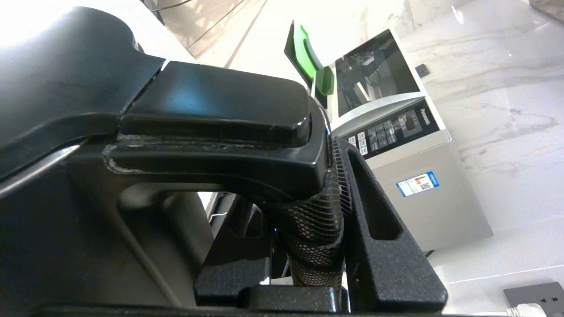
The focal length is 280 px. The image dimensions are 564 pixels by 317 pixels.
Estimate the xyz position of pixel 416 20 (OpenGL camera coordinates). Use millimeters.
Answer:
(665, 708, -1420)

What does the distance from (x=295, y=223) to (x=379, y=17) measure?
1.63m

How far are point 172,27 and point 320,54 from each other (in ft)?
3.11

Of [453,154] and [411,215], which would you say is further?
[411,215]

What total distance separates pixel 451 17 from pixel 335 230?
1.61 m

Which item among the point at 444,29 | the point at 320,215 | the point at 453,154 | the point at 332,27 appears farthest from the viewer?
the point at 332,27

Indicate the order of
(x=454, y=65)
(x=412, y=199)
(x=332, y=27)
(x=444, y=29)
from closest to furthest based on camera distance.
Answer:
(x=412, y=199), (x=454, y=65), (x=444, y=29), (x=332, y=27)

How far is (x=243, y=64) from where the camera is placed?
0.62 m

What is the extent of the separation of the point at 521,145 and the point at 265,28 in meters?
0.75

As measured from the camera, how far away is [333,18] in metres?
1.48

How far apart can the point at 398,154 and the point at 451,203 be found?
0.564ft

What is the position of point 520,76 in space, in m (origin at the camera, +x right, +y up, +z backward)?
(0.734, 0.261, -0.872)

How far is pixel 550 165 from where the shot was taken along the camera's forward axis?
0.67m

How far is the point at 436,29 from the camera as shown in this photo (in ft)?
4.34

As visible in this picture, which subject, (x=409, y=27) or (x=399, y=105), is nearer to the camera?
(x=399, y=105)

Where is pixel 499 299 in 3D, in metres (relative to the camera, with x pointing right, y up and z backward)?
(0.430, -0.276, -0.562)

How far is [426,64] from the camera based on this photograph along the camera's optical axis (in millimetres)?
1199

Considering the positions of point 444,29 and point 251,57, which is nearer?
point 251,57

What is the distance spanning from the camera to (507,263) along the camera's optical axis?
594mm

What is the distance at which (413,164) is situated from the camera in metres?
0.49

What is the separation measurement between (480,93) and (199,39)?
1330mm

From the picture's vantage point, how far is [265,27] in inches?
31.90

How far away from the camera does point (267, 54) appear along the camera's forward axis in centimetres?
74.6
